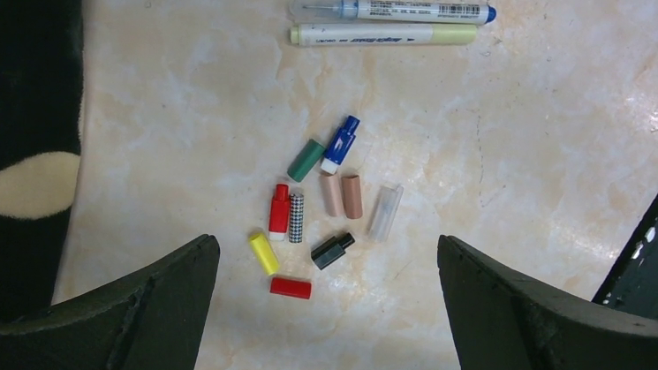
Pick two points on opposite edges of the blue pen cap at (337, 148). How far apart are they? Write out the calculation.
Real size ≈ 4.2 cm
Opposite edges: (325, 171), (355, 118)
Apparent size = sqrt((355 - 325)^2 + (171 - 118)^2) = 61 px
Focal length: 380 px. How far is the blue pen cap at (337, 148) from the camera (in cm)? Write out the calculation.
Distance = focal length * real size / apparent size = 380 * 4.2 / 61 = 26.2 cm
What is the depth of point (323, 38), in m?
0.25
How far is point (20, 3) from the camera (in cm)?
19.0
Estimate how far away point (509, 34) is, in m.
0.26
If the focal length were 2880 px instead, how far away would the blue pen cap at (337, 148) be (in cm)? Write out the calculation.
Distance = focal length * real size / apparent size = 2880 * 4.2 / 61 = 198.3 cm
